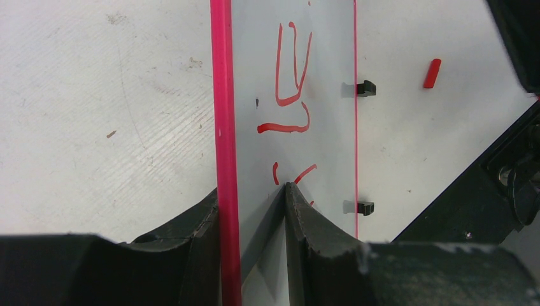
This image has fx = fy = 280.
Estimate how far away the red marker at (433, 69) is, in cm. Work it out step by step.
Physical size: about 4.2 cm
Edges: (427, 88), (437, 58)
Apparent size = sqrt((437 - 427)^2 + (88 - 58)^2) = 32 px
Depth = focal length * physical size / apparent size = 280 * 4.2 / 32 = 36.8 cm
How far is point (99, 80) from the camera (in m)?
0.307
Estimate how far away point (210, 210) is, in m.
0.098
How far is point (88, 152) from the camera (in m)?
0.310
